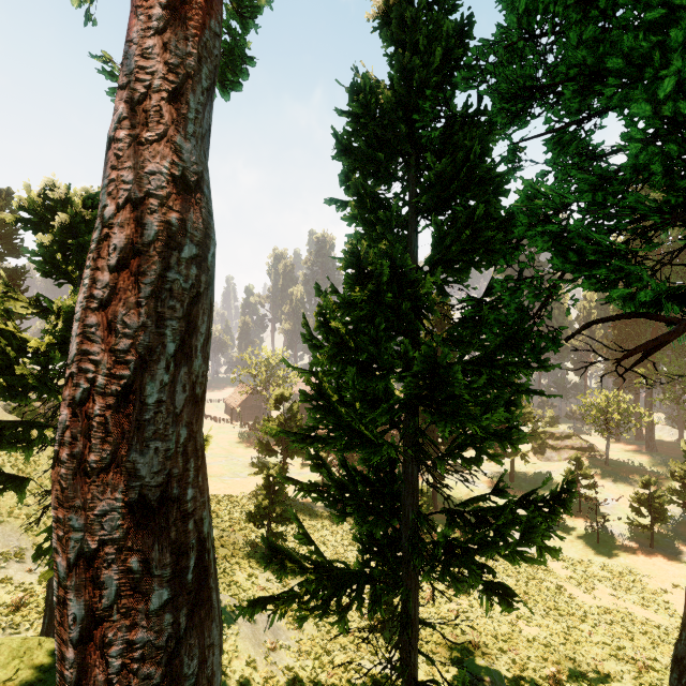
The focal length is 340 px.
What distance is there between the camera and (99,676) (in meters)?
3.11

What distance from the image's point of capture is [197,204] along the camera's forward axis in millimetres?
4117

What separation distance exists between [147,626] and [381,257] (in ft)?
22.8

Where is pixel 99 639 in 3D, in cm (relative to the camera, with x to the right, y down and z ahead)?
(-223, 272, 314)

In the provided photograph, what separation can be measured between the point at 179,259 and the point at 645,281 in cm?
567

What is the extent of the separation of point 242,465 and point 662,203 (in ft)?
157

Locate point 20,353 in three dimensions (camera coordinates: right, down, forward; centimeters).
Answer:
(-996, 31, 1061)

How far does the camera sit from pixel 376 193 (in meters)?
9.84

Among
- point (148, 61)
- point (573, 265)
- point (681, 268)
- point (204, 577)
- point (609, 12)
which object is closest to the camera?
point (204, 577)

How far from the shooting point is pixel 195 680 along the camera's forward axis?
354 centimetres

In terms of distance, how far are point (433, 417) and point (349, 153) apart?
7.66 meters

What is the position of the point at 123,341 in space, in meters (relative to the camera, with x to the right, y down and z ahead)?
(-2.22, -0.02, 3.47)

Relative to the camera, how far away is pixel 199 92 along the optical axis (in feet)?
14.8

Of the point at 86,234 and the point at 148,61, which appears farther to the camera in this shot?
the point at 86,234

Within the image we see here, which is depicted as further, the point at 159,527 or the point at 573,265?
the point at 573,265

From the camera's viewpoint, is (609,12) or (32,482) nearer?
(609,12)

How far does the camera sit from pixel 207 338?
418 cm

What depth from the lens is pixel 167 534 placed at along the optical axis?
11.5 ft

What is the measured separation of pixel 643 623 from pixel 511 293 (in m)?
27.1

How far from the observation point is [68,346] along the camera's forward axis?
10.9m

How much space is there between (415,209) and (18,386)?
12.8 metres

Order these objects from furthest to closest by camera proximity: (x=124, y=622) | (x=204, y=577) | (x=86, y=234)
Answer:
(x=86, y=234) → (x=204, y=577) → (x=124, y=622)

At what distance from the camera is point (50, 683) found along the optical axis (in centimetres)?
534
